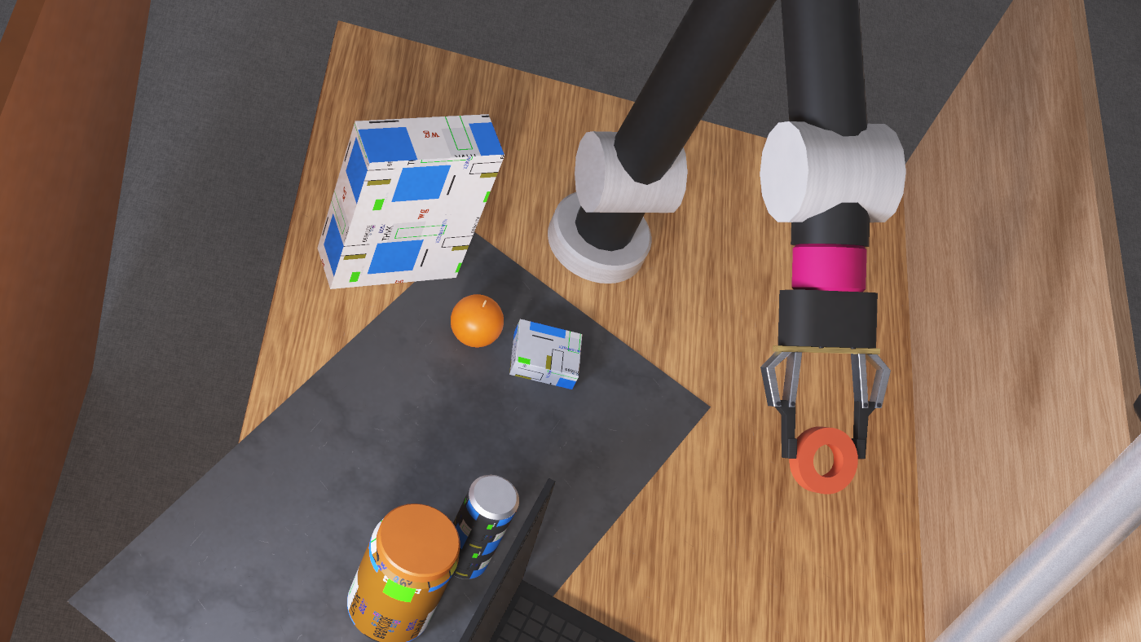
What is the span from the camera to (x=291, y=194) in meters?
3.41

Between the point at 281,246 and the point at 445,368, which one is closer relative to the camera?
the point at 445,368

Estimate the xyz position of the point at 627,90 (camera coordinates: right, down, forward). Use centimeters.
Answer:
(11.9, -48.6, 384.7)

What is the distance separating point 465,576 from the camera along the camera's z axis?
193.6 cm

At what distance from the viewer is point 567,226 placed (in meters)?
2.24

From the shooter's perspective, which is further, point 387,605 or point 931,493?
point 931,493

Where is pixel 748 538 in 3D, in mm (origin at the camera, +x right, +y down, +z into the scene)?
(203, 248, 2088)

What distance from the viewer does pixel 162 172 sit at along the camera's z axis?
3.35 metres

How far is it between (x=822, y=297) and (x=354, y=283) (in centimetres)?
63.6

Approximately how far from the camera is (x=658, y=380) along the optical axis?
218.5 centimetres

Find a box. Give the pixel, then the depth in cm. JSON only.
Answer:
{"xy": [408, 199], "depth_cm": 202.7}

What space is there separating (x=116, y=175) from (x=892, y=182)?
4.098 ft

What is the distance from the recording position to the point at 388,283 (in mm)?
2151

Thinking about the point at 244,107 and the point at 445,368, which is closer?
the point at 445,368

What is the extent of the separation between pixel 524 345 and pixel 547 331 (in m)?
0.04

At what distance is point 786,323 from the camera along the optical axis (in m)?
1.74

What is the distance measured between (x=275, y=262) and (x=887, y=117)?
4.845 feet

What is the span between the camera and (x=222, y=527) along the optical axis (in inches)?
74.74
